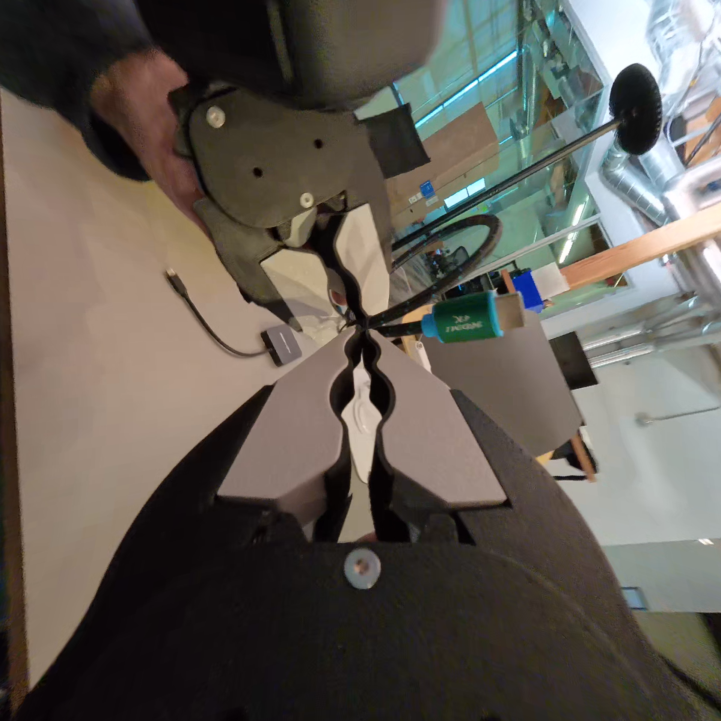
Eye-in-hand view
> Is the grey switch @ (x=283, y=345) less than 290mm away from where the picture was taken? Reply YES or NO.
NO
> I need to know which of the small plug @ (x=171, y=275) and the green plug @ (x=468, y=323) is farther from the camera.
Farther: the small plug
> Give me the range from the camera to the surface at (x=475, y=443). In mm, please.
About 77mm from the camera.
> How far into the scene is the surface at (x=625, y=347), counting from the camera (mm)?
Somewhere near 3754mm.
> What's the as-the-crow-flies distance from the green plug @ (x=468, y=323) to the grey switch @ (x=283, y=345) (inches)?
Best guess: 15.1in.
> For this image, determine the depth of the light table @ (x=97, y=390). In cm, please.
The depth is 25.9cm.
